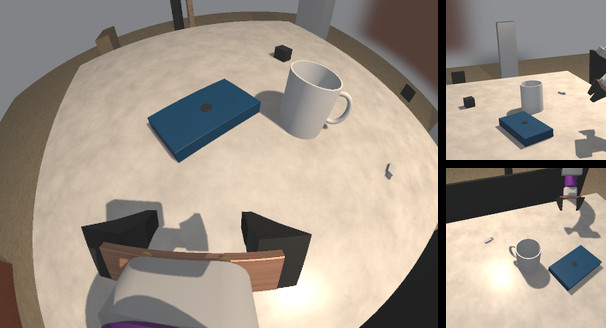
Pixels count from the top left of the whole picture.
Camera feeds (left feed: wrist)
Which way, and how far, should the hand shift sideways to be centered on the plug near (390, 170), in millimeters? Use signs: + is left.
-355

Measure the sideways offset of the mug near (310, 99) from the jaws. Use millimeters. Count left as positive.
-148

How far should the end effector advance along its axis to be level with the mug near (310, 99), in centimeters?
13.0

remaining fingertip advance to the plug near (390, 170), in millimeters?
126

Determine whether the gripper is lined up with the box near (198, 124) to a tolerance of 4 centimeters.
Nope.

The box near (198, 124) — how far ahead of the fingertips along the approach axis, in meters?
0.182

